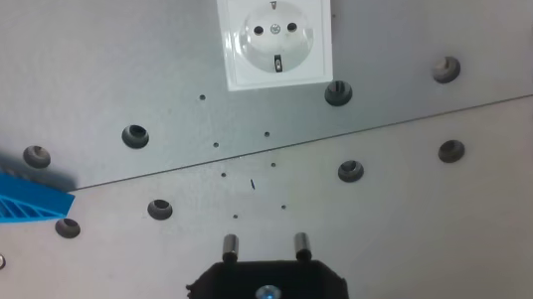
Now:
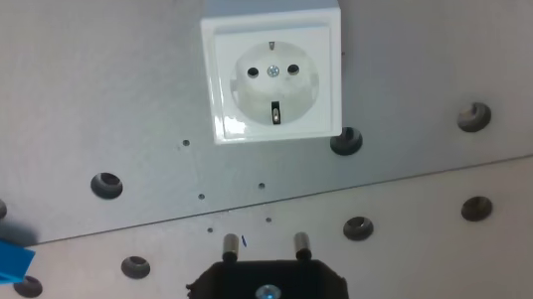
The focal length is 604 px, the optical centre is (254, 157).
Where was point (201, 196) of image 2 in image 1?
[215, 144]
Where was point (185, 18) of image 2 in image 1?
out of view
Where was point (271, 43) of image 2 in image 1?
[273, 2]
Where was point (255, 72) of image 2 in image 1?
[260, 30]
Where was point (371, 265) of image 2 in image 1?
[362, 204]
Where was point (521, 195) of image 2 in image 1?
[489, 138]
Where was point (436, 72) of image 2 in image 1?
[412, 30]
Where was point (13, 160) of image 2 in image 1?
[56, 115]
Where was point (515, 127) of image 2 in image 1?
[481, 78]
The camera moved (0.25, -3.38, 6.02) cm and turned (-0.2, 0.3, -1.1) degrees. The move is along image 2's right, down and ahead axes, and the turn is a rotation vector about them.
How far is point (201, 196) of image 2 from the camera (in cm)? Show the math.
Same point in image 1: (215, 144)
Lens distortion: small
Without the rotation = (215, 144) rotated by (0.2, -0.3, 1.1) degrees = (212, 141)
Disparity in y = 141 - 196 = -55 px
Pixels from centre = 141 - 157 = -16 px
Depth = (focal length * move down - pixels from centre * move ahead) / disparity = (604 * (-3.38) - (-16) * 6.02) / (-55) = (-2041.52 - (-96.32)) / (-55) = -1945.2 / (-55) = 35.4 cm
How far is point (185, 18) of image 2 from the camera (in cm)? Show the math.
Same point in image 1: out of view, so can't triangulate
Depth by eye ~ 30.6 cm
